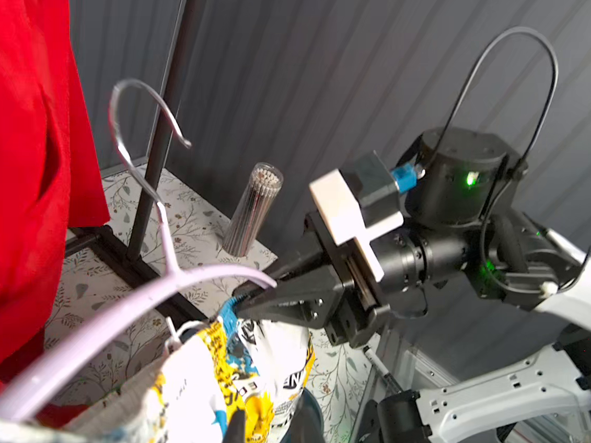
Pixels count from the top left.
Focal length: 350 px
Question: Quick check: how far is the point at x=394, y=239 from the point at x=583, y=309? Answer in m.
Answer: 0.198m.

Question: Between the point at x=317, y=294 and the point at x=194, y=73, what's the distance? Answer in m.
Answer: 0.722m.

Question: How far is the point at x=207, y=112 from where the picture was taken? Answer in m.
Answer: 0.840m.

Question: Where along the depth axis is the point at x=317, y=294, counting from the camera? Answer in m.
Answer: 0.258m.

